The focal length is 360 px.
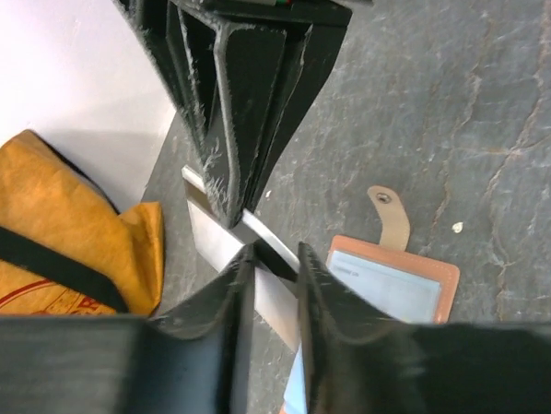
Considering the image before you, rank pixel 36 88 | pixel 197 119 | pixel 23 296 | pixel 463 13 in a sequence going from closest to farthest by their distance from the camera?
1. pixel 197 119
2. pixel 463 13
3. pixel 23 296
4. pixel 36 88

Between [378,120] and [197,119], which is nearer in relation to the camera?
[197,119]

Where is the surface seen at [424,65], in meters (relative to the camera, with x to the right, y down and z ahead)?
(0.118, -0.112, 0.282)

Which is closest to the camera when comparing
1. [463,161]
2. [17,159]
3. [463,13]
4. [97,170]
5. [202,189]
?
[202,189]

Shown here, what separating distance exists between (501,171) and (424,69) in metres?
0.109

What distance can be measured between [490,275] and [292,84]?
172 millimetres

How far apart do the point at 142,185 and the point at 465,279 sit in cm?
60.9

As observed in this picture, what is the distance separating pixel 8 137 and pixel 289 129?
608mm

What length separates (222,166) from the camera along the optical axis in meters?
0.133

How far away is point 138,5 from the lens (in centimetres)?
12.6

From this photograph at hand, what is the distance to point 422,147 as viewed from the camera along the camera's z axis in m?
0.264

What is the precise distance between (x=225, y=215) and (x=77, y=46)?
0.585 meters

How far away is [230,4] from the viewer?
0.279 feet

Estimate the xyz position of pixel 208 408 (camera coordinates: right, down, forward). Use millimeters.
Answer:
(-9, 28, 50)

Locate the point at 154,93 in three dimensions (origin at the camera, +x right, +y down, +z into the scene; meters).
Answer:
(-0.220, -0.206, 0.657)

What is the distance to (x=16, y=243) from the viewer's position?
0.386 meters

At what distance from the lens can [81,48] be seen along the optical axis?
579 millimetres

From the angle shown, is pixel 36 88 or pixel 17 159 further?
pixel 36 88

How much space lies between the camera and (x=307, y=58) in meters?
0.113

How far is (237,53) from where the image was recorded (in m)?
0.094

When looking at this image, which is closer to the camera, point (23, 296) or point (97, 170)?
point (23, 296)

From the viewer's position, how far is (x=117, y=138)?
25.46 inches

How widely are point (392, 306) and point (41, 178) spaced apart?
16.90 inches
